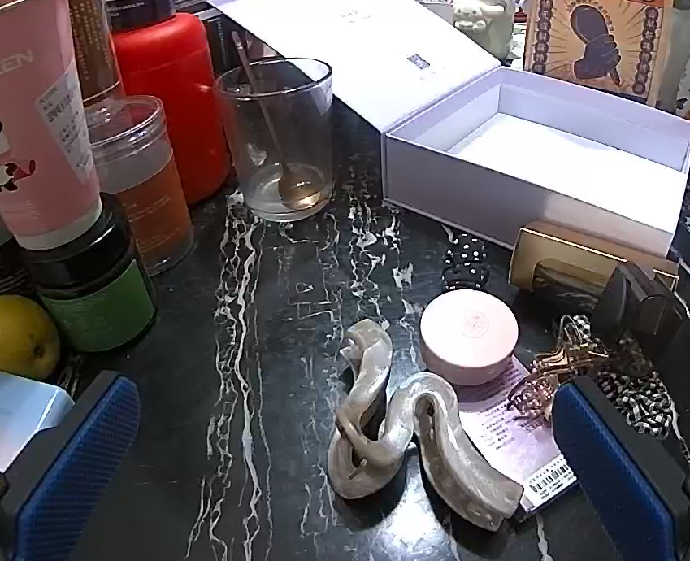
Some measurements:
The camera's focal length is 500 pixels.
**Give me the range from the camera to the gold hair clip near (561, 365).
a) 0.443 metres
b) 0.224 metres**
b

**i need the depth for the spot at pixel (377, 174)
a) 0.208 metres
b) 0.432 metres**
b

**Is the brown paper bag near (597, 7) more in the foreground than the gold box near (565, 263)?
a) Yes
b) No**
b

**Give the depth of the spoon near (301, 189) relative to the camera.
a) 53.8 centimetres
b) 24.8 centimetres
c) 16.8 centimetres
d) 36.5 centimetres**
d

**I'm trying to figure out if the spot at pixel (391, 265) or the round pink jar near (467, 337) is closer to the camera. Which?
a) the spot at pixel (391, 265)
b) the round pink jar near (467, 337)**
b

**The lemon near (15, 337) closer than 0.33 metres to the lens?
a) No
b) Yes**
b

